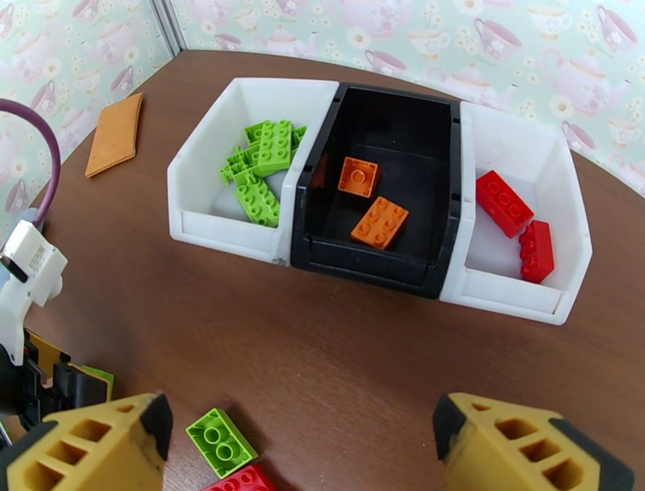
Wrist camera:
Question: An arrow in the image starts at the red studded plastic brick at <509, 211> and ends at the green lego at <220, 442>. Ignoring vertical movement, which way does it point, left or right? Return JSON.
Answer: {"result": "left"}

Question: Would shifting the gripper slightly rightward, as seen by the camera, bring it nearer to the green lego at <220, 442>? Return JSON.
Answer: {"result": "no"}

